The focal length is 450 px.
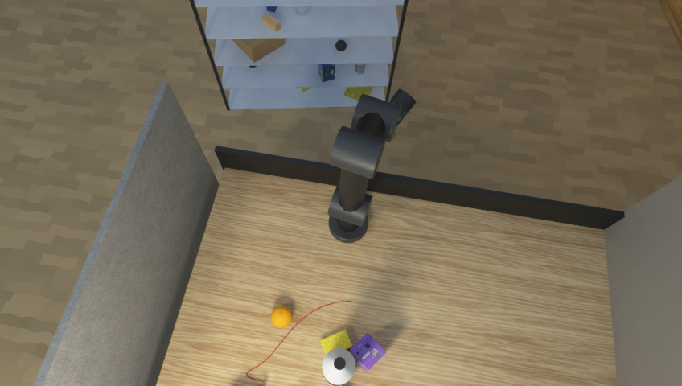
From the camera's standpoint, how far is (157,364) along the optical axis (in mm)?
1540

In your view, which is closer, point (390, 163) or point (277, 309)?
point (277, 309)

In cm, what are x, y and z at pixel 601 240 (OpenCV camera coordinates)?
(92.5, 17.0, 160.4)

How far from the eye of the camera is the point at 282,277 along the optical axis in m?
1.52

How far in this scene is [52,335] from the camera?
2.02m

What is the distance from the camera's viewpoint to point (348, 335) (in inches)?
55.80

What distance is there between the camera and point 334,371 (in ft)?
3.75

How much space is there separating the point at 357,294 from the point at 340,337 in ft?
0.51

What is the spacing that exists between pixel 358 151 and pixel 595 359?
3.427ft

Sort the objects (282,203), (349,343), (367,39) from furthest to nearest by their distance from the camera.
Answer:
(367,39) → (282,203) → (349,343)

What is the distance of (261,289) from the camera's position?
150.0cm

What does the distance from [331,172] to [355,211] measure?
0.24m

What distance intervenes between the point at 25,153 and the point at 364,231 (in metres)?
1.98

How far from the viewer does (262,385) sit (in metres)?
1.31

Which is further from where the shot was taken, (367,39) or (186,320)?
(367,39)

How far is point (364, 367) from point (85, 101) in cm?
219.7

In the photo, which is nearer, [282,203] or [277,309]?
[277,309]

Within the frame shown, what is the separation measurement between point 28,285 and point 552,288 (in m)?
2.25

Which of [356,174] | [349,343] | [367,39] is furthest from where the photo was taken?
[367,39]

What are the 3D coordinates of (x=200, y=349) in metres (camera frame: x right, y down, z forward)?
(-0.440, 0.491, 1.415)

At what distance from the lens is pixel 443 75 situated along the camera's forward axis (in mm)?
2694

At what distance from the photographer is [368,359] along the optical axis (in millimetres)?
1302

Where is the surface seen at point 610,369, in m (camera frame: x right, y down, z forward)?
(0.851, 0.557, 1.423)
